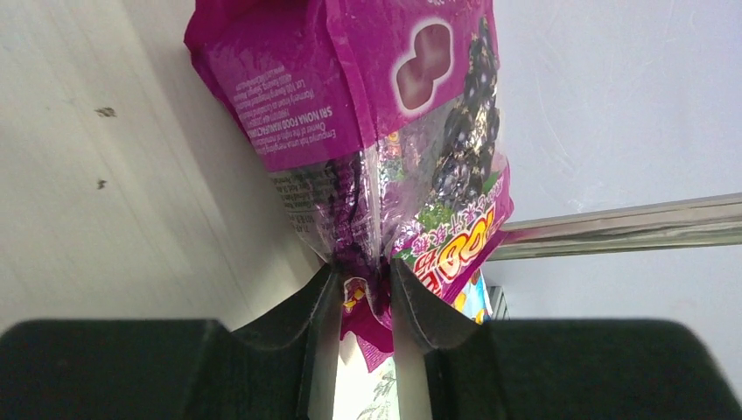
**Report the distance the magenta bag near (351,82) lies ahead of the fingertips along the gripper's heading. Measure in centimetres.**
Something like 0.9 centimetres.

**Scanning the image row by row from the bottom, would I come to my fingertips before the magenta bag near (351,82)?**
Yes.

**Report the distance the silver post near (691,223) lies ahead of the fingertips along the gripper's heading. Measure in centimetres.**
Something like 4.1 centimetres.

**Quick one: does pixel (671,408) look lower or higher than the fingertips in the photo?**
In the photo, pixel (671,408) appears lower than the fingertips.

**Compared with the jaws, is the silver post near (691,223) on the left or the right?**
Confirmed: right.

